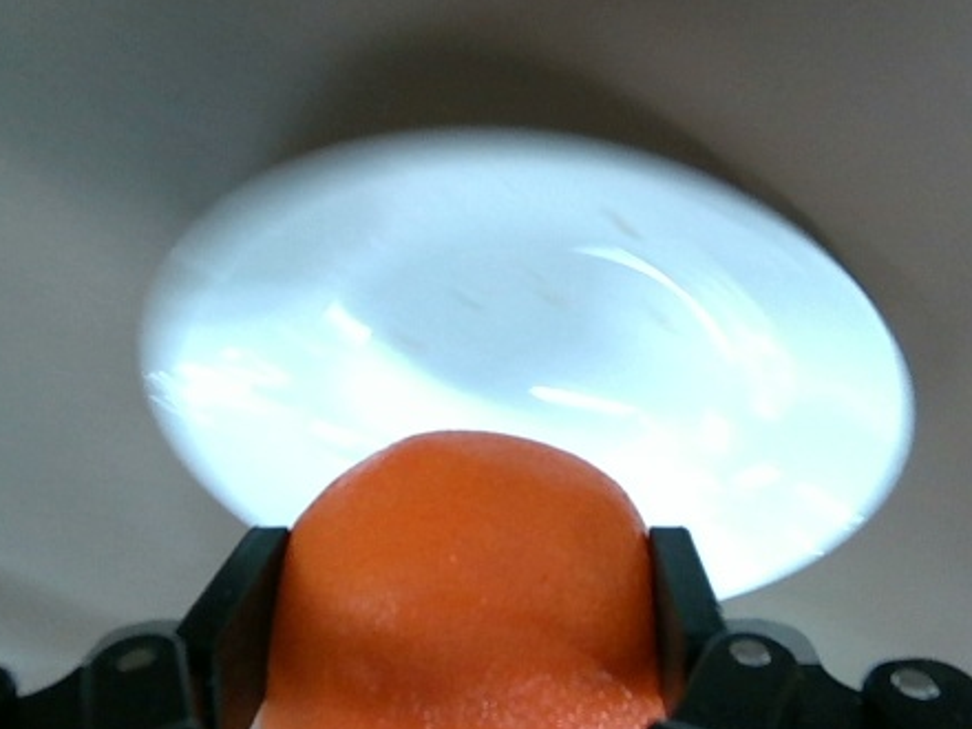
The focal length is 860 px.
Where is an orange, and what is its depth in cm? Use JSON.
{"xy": [462, 615], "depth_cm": 12.7}
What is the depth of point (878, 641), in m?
0.409
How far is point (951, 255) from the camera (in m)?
0.250
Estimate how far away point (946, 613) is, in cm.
38.6
